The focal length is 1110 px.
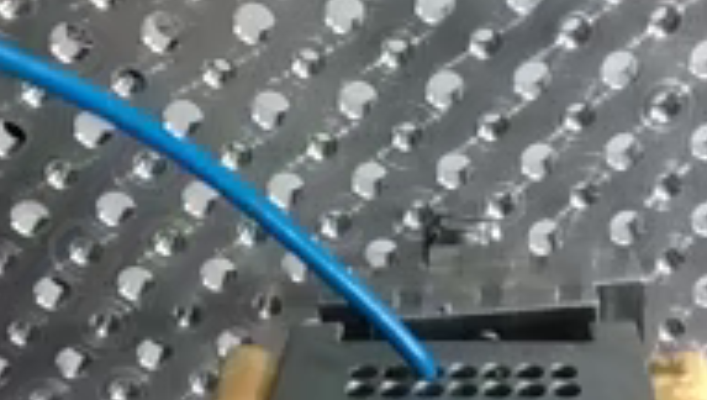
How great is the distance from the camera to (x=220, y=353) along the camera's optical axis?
0.942 ft

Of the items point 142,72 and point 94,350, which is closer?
point 142,72

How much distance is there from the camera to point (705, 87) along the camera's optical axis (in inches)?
9.91

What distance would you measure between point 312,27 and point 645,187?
87 millimetres

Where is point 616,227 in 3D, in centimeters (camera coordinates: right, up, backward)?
(6.4, -0.7, -26.9)

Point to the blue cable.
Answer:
(35, 68)

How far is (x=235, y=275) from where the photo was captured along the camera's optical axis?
277 millimetres

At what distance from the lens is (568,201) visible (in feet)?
0.87

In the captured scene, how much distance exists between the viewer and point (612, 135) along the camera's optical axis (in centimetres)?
25.8

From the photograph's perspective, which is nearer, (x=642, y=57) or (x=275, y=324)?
(x=642, y=57)

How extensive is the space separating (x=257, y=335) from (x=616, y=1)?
12.0 centimetres

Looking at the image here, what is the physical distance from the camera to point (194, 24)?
9.84 inches

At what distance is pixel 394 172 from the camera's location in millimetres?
263

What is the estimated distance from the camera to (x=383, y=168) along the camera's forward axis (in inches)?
10.34

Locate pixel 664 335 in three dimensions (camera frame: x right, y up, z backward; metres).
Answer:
(0.080, -0.035, -0.280)

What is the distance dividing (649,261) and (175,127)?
0.388 feet
